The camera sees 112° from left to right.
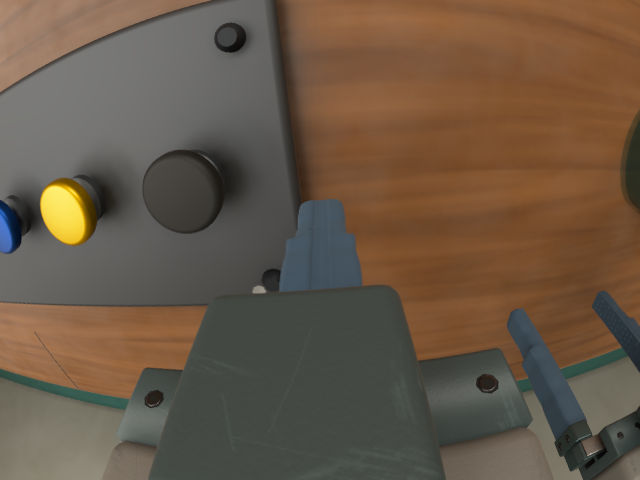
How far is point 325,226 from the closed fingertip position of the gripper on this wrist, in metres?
0.03

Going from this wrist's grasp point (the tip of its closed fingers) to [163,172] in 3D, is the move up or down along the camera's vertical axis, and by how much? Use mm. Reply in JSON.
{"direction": "up", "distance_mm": 21}

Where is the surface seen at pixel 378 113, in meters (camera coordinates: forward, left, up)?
(0.177, -0.033, 0.072)

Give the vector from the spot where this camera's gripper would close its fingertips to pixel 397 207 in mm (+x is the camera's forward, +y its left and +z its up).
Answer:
(38, -49, 8)

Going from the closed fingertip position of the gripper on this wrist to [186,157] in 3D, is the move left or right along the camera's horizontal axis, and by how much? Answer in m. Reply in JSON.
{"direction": "left", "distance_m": 0.066}

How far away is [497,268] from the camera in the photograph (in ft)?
0.76

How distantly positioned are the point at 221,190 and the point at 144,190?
0.04m

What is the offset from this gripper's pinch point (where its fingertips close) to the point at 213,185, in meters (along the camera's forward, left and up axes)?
(-0.014, 0.054, 0.014)

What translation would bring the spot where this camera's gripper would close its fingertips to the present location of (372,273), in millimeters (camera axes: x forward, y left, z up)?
(65, -36, -37)

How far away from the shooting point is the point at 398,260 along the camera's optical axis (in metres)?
0.23

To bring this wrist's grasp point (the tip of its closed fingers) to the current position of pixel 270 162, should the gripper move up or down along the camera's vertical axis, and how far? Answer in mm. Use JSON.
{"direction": "up", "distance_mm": 30}

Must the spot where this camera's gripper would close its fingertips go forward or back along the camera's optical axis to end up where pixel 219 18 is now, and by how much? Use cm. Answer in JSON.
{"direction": "back", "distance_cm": 3.2}

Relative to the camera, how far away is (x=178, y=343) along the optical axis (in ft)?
0.91

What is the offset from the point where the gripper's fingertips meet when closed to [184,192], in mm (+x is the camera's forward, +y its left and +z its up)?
(-13, 70, 11)

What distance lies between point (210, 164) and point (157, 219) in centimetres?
4.3

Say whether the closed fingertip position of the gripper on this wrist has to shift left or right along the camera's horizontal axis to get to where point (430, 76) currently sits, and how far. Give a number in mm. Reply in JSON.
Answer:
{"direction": "right", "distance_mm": 62}

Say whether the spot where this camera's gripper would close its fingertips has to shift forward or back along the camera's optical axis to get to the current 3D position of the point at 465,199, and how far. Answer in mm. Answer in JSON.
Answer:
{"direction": "forward", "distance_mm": 35}

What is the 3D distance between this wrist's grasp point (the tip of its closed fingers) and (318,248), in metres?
0.05

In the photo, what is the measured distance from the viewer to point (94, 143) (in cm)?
16.7

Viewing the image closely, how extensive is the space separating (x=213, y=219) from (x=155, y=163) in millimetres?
42
